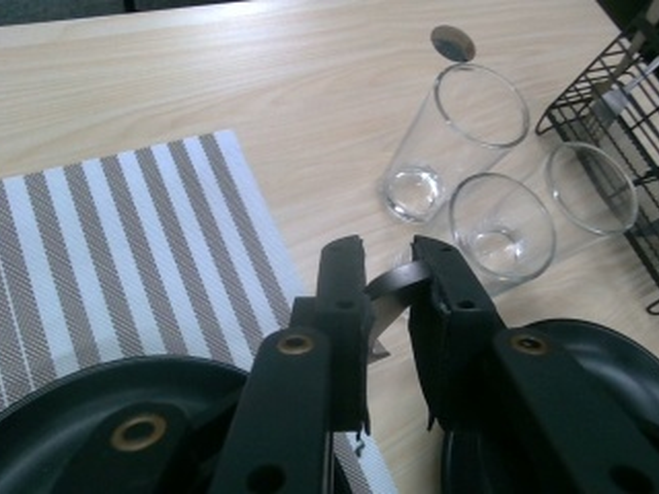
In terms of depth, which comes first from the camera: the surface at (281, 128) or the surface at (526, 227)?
surface at (526, 227)
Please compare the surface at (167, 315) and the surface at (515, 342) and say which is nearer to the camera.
surface at (515, 342)
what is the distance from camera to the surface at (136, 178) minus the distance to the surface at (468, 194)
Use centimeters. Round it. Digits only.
6
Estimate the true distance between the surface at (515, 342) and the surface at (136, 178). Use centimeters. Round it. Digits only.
29
